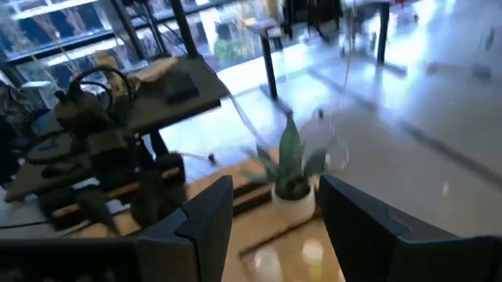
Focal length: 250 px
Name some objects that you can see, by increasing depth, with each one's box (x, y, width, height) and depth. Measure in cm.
1. black robotic equipment: [27, 66, 158, 163], 35.7 cm
2. potted green plant: [241, 115, 85, 109], 50.8 cm
3. white bottle: [254, 247, 29, 35], 53.7 cm
4. white bottle: [302, 240, 22, 42], 54.5 cm
5. black desk: [5, 58, 225, 144], 87.6 cm
6. black desk: [246, 17, 46, 97], 229.1 cm

